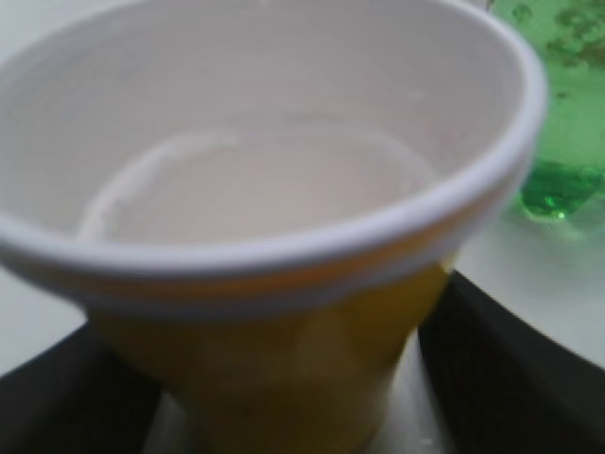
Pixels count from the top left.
Tell me whether point x=491, y=256 is closer to the camera than point x=533, y=394. Answer yes or no.
Answer: no
Judging from the image, how far is point x=500, y=290 from point x=491, y=256?
Answer: 1.3 cm
Work out how far point x=553, y=248 is from point x=533, y=394.
Answer: 8.4 cm
Guess how far point x=18, y=310 is from the lens.
Answer: 13.7 cm
camera distance: point x=553, y=248 less than point x=556, y=380? Answer yes or no.
Answer: no
Is point x=543, y=296 less than 6.9 cm from the camera? Answer yes or no.
Answer: no
